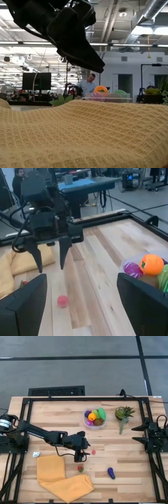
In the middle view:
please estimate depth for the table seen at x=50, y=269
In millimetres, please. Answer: Maybe 546 millimetres.
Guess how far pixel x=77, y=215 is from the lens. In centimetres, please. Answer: Estimated at 123.2 centimetres.
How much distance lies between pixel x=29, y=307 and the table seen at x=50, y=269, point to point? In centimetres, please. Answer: Around 48.8 centimetres, point to point.
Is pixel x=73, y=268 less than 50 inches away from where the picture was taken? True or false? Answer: true
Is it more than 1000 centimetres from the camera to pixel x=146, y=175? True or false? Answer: false
